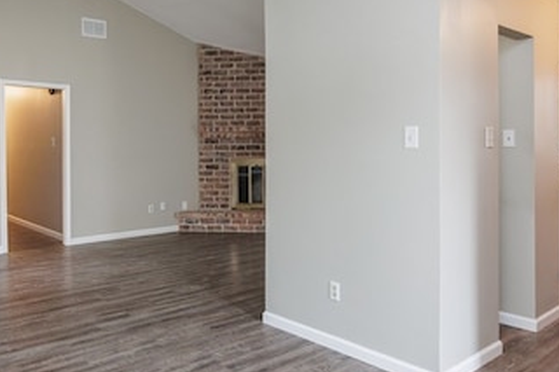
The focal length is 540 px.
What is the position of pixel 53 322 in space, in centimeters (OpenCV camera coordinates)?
(-159, 94, 367)

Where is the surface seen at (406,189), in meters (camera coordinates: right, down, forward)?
(0.65, 0.01, 2.87)

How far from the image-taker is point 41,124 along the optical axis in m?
7.13

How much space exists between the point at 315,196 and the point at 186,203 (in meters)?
4.53

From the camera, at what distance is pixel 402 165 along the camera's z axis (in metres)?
2.87

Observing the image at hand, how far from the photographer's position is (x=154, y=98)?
23.4ft

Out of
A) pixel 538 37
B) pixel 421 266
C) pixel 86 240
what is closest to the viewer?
pixel 421 266

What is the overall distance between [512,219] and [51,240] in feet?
17.8

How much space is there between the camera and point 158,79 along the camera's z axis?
715cm

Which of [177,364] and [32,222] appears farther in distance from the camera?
[32,222]

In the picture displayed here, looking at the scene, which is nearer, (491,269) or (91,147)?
(491,269)

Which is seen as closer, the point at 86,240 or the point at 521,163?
the point at 521,163

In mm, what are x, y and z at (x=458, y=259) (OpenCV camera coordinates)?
(921, 374, 2919)

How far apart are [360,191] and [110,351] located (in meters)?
1.75

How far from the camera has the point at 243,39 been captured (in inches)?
280

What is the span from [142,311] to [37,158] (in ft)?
14.3

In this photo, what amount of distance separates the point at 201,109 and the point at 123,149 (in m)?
1.36

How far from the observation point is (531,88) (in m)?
3.58

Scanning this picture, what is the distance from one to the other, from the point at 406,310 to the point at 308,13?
1.80 meters

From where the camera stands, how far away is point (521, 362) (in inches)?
126

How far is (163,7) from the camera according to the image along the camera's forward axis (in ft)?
22.0

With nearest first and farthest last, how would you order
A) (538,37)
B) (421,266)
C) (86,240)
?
(421,266)
(538,37)
(86,240)

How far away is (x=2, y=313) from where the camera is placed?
12.5 feet
